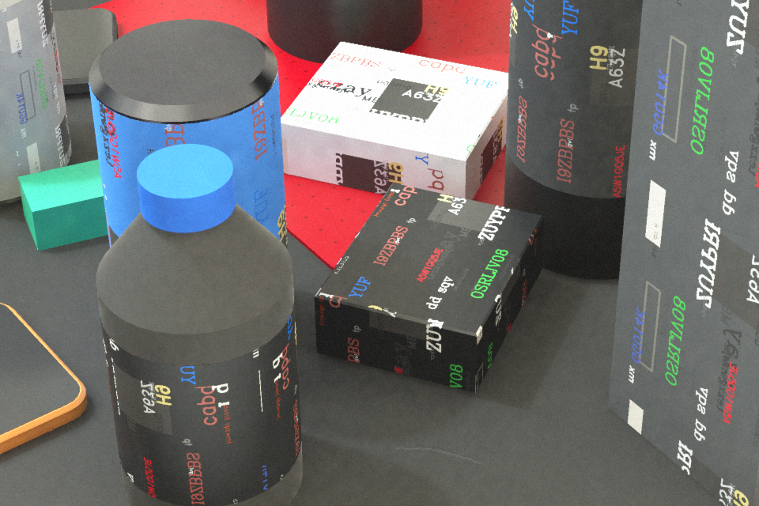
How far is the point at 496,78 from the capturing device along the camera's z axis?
31.34 inches

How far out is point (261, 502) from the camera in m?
0.616

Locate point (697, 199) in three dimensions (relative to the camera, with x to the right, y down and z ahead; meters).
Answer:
(0.101, -0.017, 0.577)

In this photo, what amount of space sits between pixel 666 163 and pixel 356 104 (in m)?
0.224

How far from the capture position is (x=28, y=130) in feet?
2.477

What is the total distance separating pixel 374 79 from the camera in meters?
0.797

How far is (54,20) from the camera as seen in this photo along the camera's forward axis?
0.880m

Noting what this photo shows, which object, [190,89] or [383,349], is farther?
[383,349]

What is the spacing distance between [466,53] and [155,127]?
286 mm

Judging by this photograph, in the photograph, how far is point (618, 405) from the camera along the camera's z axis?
0.660 meters

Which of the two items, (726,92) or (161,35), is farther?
(161,35)

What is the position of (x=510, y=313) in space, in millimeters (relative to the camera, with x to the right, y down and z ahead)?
(50, 23, 695)

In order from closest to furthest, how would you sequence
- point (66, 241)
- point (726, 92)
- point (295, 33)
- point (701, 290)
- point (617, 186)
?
point (726, 92) → point (701, 290) → point (617, 186) → point (66, 241) → point (295, 33)

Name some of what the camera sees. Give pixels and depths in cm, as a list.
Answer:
- bottle [201,342]: 56.5 cm

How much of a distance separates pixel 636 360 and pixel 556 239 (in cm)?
9.3

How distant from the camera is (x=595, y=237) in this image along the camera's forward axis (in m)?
0.713

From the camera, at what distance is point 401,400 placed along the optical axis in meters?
0.672

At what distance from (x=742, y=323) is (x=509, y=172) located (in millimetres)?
171
